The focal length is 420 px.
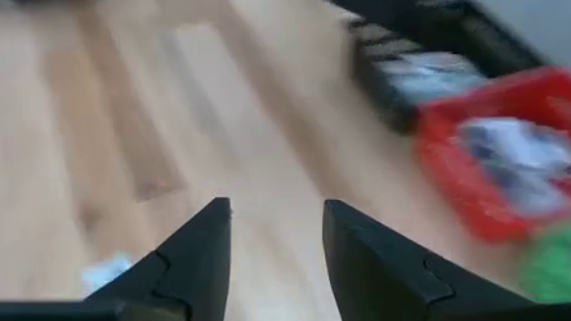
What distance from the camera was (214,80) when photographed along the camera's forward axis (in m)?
0.391

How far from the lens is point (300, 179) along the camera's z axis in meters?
0.344

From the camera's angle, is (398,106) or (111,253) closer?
(111,253)

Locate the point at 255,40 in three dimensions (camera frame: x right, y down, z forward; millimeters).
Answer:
(-32, -125, 433)

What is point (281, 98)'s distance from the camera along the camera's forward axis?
0.392 meters

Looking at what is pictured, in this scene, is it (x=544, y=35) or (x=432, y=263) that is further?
(x=544, y=35)

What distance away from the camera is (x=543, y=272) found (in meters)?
0.294

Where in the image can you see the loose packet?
(106, 272)

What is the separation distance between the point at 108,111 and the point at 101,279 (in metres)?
0.149

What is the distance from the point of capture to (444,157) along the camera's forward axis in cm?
33.4

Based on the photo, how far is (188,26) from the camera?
0.429m

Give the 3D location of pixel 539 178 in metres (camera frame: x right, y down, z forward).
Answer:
(0.193, 0.013, 0.344)

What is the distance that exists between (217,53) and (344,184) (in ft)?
0.601

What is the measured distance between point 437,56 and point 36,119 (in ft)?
1.280

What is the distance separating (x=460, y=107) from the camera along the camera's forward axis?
0.358 metres

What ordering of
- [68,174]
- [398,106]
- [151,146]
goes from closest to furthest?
[68,174] < [151,146] < [398,106]

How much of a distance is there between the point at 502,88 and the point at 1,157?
1.338 ft

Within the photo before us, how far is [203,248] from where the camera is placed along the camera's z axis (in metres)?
0.075
